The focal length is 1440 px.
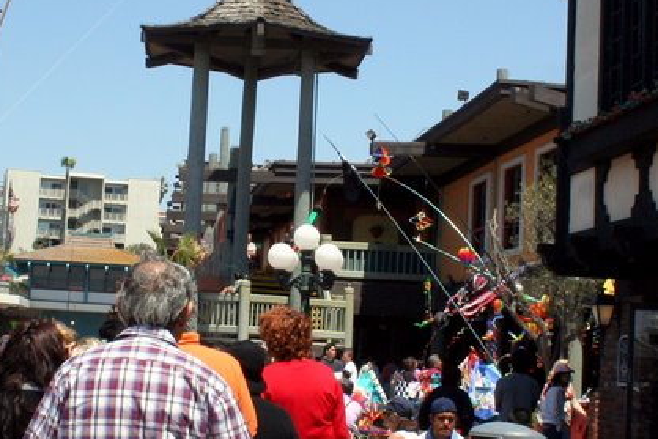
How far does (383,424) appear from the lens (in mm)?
17870

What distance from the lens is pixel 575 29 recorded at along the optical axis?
16.8 meters

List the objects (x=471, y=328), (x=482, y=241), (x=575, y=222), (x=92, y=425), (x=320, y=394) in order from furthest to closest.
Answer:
1. (x=482, y=241)
2. (x=471, y=328)
3. (x=575, y=222)
4. (x=320, y=394)
5. (x=92, y=425)

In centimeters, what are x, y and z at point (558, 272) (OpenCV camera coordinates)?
(270, 64, 1708)

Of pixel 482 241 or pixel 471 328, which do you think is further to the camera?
pixel 482 241

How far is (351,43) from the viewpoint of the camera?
86.9 ft

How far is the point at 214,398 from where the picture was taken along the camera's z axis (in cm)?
407

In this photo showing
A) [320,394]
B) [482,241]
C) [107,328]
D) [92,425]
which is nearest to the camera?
[92,425]

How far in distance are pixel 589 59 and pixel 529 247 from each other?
27.5 feet

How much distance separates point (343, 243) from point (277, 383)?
89.3ft

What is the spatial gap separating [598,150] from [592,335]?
9985mm

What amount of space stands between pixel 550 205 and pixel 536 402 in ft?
33.0

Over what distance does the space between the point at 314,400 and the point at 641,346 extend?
945 cm

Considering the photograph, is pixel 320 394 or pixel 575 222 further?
pixel 575 222

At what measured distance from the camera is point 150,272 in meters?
4.42

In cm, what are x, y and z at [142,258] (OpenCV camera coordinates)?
(-59, 13, 454)

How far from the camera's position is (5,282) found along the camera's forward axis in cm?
5976

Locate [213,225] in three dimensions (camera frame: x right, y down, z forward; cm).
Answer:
(-485, 27, 6001)

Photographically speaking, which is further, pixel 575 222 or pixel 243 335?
pixel 243 335

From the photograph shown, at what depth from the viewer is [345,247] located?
3351 cm

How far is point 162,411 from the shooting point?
156 inches

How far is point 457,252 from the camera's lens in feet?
99.8

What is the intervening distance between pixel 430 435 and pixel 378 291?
22.7 metres
